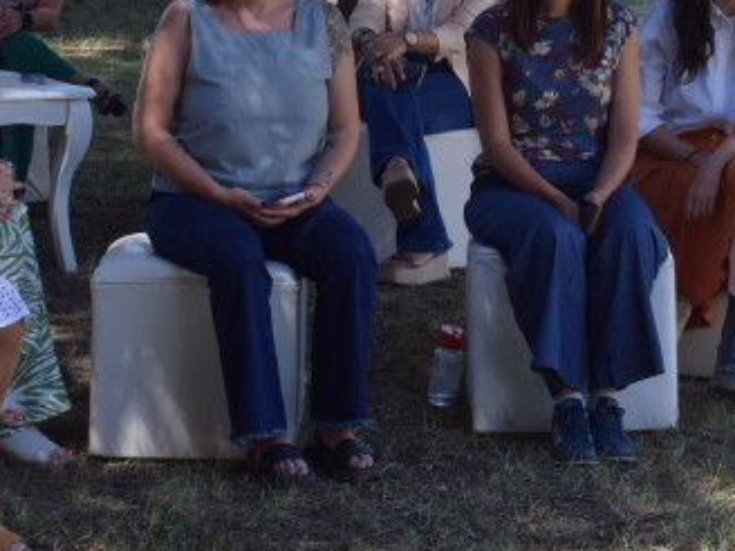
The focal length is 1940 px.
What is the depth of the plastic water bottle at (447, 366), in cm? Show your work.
Endpoints: (454, 324), (441, 408)
Real size ≈ 21.6 cm
Apparent size = sqrt((454 - 441)^2 + (408 - 324)^2) = 85 px
Distance = focal length * real size / apparent size = 1940 * 21.6 / 85 = 493.0 cm
